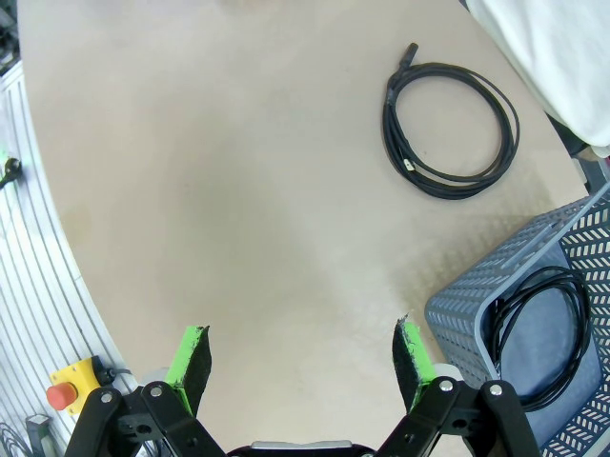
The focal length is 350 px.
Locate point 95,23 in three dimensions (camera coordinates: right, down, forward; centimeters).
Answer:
(-29.6, -30.2, 35.4)

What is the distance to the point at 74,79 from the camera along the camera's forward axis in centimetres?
34.5

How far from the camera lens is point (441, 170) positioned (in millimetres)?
347

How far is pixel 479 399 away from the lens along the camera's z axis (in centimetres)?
8.5

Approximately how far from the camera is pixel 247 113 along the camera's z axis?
13.64 inches

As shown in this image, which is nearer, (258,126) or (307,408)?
(307,408)

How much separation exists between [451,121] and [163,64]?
34.3cm

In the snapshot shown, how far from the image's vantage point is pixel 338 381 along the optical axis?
32.4 centimetres

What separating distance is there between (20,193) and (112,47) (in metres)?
0.34

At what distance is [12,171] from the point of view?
0.44 metres

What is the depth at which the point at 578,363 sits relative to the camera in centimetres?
31.1

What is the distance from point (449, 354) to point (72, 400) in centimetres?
49.3

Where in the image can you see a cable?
(448,129)

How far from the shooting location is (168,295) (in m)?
0.33

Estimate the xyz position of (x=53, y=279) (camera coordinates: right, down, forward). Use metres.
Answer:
(-0.415, 0.070, 0.460)

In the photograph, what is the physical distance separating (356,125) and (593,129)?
1.069 feet

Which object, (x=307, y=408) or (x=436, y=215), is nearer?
(x=307, y=408)
